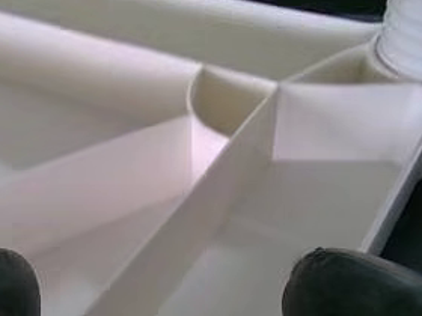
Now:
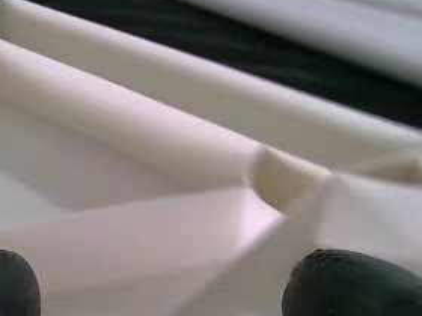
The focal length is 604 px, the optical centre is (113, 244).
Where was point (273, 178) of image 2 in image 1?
[218, 99]
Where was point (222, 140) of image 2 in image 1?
[161, 67]
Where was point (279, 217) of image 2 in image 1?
[229, 140]
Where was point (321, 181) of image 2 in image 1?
[268, 95]
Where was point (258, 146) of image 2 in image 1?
[198, 68]
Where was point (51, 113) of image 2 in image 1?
out of view
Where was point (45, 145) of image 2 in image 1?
out of view
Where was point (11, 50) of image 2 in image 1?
out of view
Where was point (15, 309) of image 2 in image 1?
on the gripper
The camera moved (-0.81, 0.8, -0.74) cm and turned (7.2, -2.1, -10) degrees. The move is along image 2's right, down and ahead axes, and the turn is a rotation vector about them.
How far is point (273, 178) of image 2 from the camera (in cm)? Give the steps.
Match in image 1: (218, 99)
Lens distortion: small
Without the rotation = (218, 99) rotated by (-7.2, 2.1, 10) degrees = (255, 198)
Parallax in y = 198 - 178 = 20 px
Pixels from centre = 198 - 244 = -46 px
Depth = (focal length · move down - pixels from centre · move ahead) / parallax = (604 · 0.8 - (-46) · (-0.74)) / 20 = (483.2 - 34.04) / 20 = 449.16 / 20 = 22.5 cm
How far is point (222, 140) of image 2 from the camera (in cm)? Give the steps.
Match in image 1: (161, 67)
Lens distortion: small
Without the rotation = (161, 67) rotated by (-7.2, 2.1, 10) degrees = (205, 158)
Parallax in y = 158 - 140 = 18 px
Pixels from centre = 158 - 244 = -86 px
Depth = (focal length · move down - pixels from centre · move ahead) / parallax = (604 · 0.8 - (-86) · (-0.74)) / 18 = (483.2 - 63.64) / 18 = 419.56 / 18 = 23.3 cm
